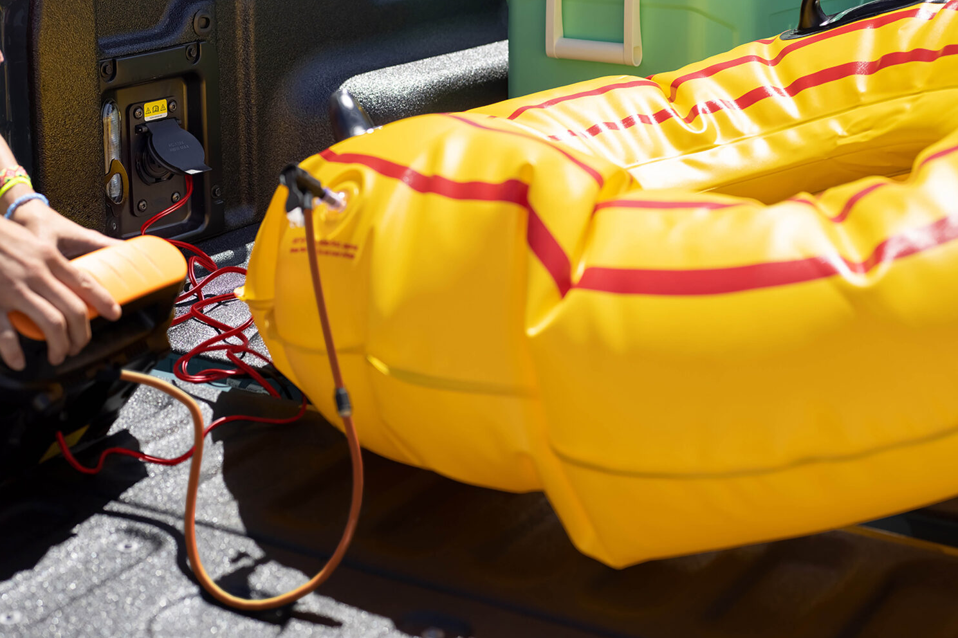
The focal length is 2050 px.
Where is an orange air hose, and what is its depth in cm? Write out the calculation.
Pixel: (201, 447)
Edges: (249, 607), (309, 207)
Size in the image = sqrt((309 - 249)^2 + (607 - 207)^2) = 404 px
Real size: about 35.1 cm
Distance from the camera = focal length * real size / size in the image = 2050 * 35.1 / 404 = 178.1 cm
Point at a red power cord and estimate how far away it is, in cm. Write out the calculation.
Pixel: (213, 343)
Edges: (169, 464), (189, 175)
Size in the image = sqrt((189 - 169)^2 + (464 - 175)^2) = 290 px
Real size: about 30.5 cm
Distance from the camera = focal length * real size / size in the image = 2050 * 30.5 / 290 = 215.6 cm
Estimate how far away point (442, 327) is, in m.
1.74
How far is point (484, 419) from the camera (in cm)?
173.2
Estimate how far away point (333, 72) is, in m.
2.53
